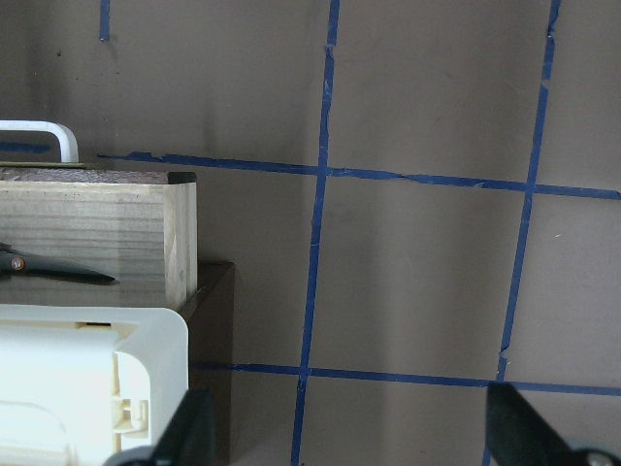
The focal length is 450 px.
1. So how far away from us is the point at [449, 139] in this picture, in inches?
About 19.9 in.
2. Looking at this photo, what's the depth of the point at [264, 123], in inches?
About 19.6 in.
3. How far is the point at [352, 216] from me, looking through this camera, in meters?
About 0.516 m.
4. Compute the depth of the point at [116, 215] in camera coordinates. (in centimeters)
About 39.2 cm.
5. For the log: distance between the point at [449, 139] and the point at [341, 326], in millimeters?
About 249 mm.
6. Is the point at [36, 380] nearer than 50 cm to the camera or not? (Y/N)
Y.
